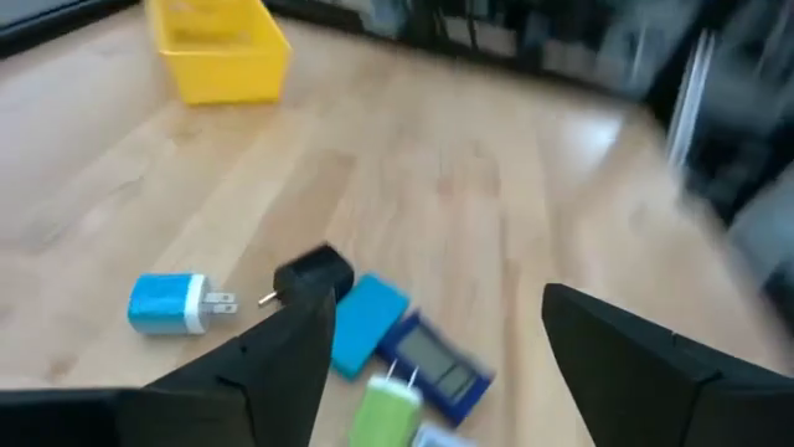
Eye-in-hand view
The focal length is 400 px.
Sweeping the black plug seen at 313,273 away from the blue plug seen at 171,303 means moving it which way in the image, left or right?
right

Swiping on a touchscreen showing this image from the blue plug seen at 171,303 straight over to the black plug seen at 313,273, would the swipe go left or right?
right

